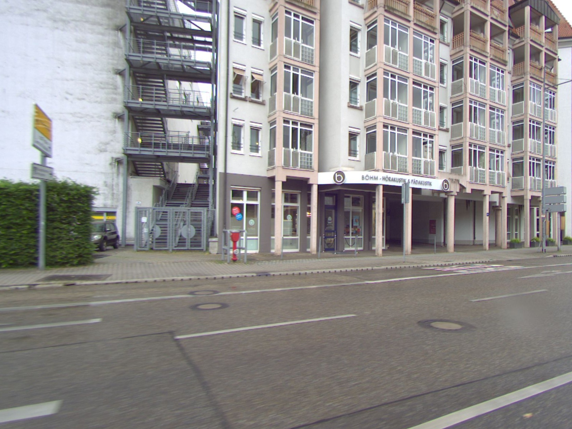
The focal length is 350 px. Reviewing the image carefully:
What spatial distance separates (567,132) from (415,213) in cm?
1707

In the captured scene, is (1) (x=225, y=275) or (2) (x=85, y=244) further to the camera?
(2) (x=85, y=244)

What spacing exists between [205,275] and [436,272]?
769cm

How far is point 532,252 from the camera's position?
20.6m

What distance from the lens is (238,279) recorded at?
1085cm

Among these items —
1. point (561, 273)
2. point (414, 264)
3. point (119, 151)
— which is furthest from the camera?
point (119, 151)

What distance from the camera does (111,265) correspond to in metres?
12.5

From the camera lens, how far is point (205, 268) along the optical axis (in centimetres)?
1248

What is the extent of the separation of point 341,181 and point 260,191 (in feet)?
14.2

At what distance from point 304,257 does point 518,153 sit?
813 inches

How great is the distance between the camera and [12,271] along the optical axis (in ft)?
37.0

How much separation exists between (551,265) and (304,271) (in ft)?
32.7

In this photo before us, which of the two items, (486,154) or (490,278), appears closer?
(490,278)

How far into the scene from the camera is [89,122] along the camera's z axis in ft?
80.2

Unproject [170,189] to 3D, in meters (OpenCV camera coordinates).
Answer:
(-8.85, -1.85, 28.03)

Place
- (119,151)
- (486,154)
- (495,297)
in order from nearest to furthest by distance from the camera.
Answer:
(495,297)
(486,154)
(119,151)

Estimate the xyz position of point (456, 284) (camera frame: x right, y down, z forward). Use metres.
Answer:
(4.63, 1.82, 9.27)

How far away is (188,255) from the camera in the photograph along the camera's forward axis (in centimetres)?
1565

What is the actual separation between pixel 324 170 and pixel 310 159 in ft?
3.77

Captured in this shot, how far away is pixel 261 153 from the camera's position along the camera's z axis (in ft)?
62.3

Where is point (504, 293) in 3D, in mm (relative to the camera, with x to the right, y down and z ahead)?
(4996, 1748, 7756)

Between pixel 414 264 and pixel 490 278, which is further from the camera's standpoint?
pixel 414 264

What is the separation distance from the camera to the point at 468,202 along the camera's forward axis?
27.6 meters
